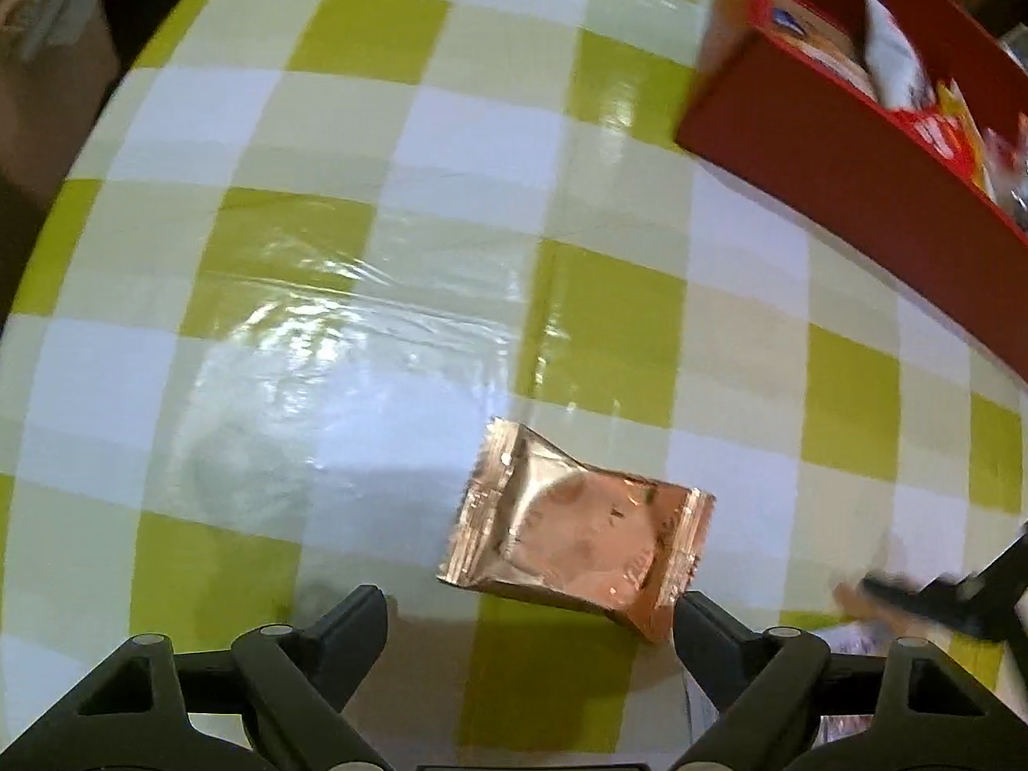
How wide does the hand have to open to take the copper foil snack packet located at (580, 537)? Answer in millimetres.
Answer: Something like 45 millimetres.
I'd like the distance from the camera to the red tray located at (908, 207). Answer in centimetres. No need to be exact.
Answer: Around 18 centimetres.
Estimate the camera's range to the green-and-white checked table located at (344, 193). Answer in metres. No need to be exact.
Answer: I'd say 0.17 metres.
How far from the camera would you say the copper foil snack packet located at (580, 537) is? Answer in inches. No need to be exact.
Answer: Roughly 7 inches.
